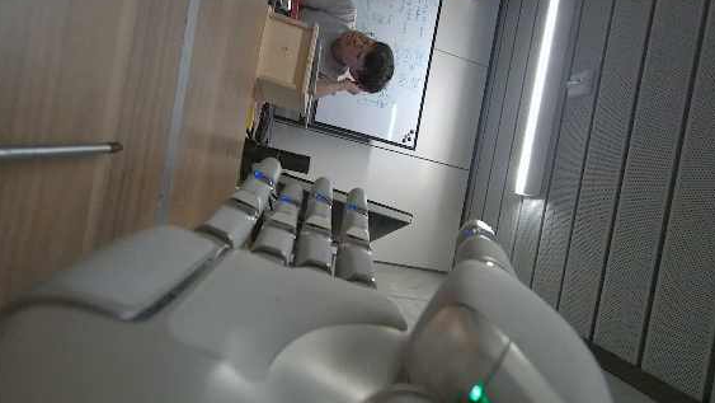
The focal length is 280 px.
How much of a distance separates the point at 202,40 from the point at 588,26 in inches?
81.82

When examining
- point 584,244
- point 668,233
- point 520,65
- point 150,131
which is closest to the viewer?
point 150,131

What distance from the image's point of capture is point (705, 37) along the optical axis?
103.2 cm

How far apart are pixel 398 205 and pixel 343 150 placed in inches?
24.03

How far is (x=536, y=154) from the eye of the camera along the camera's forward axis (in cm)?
166.9

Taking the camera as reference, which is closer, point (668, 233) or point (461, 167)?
point (668, 233)

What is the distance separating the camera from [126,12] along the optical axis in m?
0.177

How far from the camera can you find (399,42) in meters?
2.006

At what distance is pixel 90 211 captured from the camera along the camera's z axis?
177mm

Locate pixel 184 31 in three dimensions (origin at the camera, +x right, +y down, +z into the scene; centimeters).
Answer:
(-14.5, -13.3, 24.6)

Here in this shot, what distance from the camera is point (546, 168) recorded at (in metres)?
1.662

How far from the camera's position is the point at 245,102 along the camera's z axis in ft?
1.549

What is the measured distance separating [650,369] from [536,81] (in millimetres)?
1447

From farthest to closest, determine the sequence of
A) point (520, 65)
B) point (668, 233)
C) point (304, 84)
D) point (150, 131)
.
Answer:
point (520, 65), point (668, 233), point (304, 84), point (150, 131)

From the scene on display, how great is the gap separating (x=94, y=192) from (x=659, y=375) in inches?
66.11

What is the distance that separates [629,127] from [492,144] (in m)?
0.984

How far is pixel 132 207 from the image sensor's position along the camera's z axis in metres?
0.218

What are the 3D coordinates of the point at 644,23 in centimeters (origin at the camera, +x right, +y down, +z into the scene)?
(135.0, -77.2, 125.3)

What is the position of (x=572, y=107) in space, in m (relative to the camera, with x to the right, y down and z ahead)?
(1.239, -0.501, 1.559)

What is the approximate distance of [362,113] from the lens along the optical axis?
199.8 centimetres

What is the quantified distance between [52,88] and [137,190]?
0.094m

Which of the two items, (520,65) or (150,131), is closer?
(150,131)

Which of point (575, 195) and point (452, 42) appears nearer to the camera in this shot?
point (575, 195)
